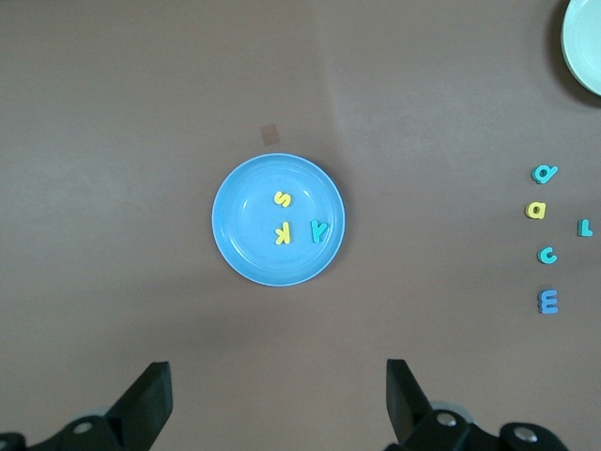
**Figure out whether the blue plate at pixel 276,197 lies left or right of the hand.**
left

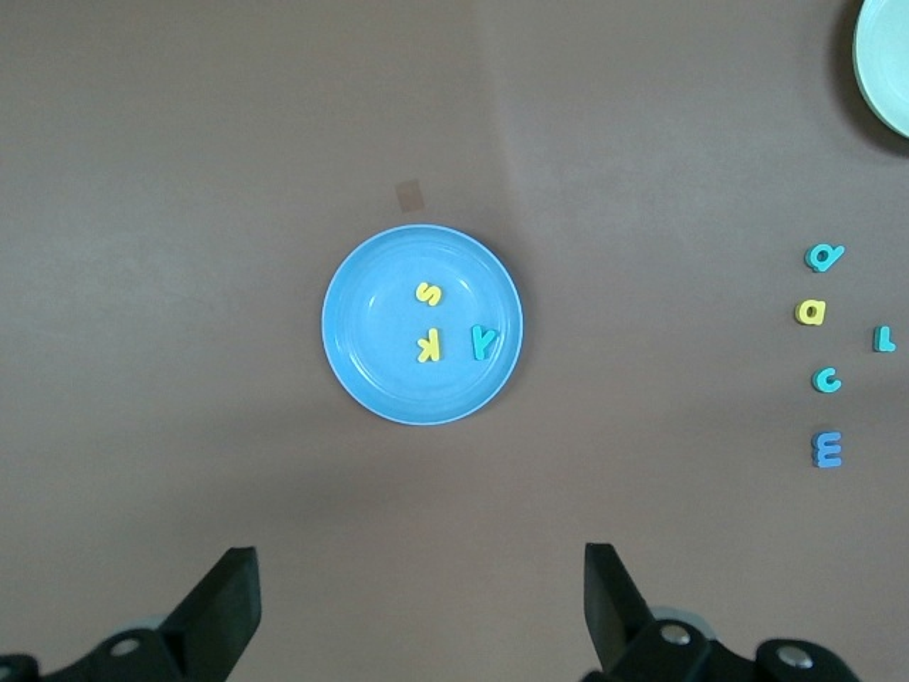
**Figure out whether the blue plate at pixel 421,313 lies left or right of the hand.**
left

